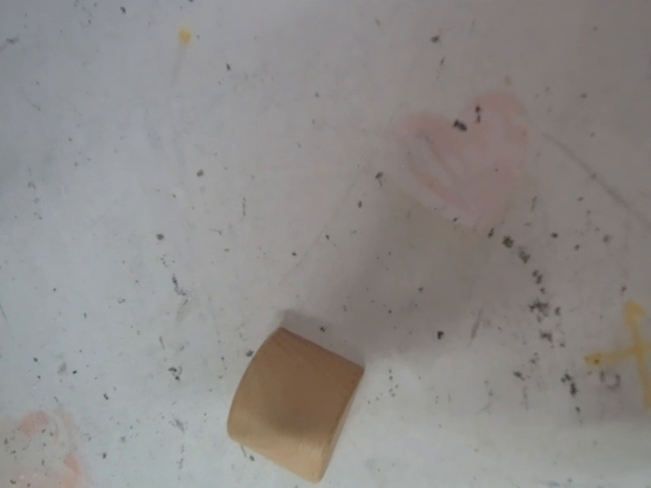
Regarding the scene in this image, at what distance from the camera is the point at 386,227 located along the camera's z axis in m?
0.124

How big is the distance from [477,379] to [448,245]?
0.118 feet

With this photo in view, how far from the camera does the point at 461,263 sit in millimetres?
118

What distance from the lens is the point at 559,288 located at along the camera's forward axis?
0.110m

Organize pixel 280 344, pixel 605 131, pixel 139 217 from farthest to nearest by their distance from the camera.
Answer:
pixel 139 217 > pixel 280 344 > pixel 605 131

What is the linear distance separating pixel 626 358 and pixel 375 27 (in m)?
0.106

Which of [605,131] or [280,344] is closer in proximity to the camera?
[605,131]

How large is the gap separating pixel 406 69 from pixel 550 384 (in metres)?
0.088

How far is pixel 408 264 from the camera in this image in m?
0.122

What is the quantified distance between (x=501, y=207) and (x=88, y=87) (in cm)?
12.8

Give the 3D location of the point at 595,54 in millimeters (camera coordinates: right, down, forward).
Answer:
(67, -43, 107)

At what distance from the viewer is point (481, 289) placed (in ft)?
0.381

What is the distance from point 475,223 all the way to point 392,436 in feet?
0.205

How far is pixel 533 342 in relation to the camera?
4.41 inches

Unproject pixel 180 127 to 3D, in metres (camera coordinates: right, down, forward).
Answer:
(-0.042, -0.031, 0.142)

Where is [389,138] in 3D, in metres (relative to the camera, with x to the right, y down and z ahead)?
(0.018, -0.026, 0.123)

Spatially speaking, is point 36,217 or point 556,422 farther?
point 36,217

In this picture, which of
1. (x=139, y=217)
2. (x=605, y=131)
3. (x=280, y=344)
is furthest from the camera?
(x=139, y=217)

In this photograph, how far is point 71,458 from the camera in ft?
0.526

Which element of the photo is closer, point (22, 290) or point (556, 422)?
point (556, 422)

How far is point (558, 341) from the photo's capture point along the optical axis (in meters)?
0.110

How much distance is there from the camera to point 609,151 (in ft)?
0.348

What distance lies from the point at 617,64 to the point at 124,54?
13.7cm
